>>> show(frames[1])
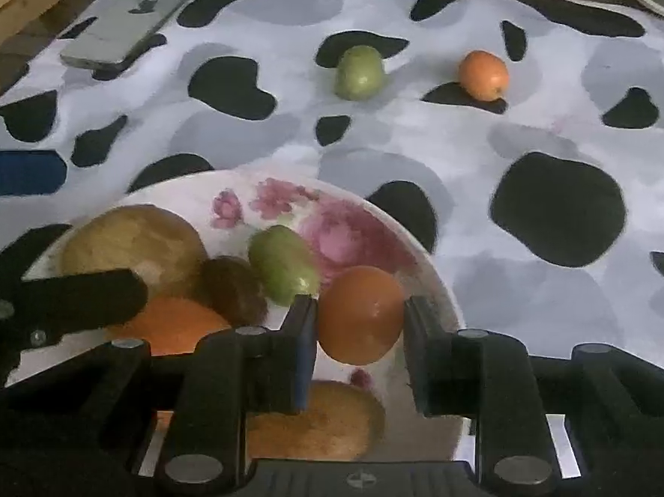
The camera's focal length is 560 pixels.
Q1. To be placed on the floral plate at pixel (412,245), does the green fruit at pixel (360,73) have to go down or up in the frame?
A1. down

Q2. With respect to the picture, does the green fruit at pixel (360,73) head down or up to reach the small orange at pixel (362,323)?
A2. down

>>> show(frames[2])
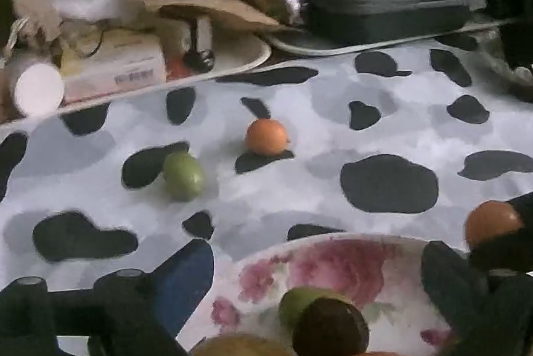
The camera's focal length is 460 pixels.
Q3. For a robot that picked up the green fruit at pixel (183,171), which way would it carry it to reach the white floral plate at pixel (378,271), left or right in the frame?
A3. right

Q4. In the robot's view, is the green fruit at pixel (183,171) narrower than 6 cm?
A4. yes

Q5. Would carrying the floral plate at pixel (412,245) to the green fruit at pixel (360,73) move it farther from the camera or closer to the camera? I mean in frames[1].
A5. farther

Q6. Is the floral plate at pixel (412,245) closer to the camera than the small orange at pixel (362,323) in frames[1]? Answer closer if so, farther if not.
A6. farther

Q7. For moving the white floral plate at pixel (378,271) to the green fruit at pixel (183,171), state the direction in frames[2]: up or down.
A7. up

